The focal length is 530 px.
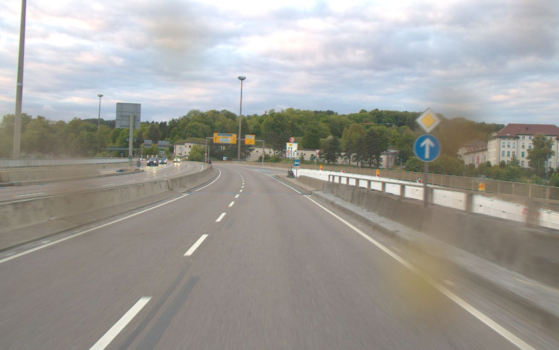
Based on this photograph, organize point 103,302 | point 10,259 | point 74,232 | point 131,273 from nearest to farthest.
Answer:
point 103,302
point 131,273
point 10,259
point 74,232

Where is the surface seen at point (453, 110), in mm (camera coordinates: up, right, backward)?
(1358, 3879, -11655)

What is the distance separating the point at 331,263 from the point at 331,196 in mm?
17482

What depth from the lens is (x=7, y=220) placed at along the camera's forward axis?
439 inches

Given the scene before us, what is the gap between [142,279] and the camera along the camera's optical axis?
7.44 m

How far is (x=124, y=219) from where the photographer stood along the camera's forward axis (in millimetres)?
15717

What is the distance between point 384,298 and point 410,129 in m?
6.24

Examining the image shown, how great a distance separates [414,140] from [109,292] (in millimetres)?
7618

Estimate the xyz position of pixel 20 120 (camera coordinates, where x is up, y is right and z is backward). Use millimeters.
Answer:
(6457, -32502, -66525)

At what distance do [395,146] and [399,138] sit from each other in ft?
0.68

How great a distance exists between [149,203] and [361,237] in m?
12.1

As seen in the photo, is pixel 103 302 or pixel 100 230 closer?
pixel 103 302

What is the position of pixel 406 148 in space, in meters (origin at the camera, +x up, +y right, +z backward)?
(0.57, 2.87, -11.88)

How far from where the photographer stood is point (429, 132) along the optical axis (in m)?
11.8

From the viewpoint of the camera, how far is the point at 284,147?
5850 cm

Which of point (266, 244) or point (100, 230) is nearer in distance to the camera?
point (266, 244)

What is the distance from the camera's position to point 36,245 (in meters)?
10.4

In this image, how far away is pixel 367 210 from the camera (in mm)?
17678

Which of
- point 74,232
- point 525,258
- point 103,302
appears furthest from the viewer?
point 74,232

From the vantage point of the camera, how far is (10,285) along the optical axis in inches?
277

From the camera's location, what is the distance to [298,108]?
58558 millimetres

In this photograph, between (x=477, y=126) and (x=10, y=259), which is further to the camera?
(x=477, y=126)

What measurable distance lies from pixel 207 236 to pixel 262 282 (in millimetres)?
4946
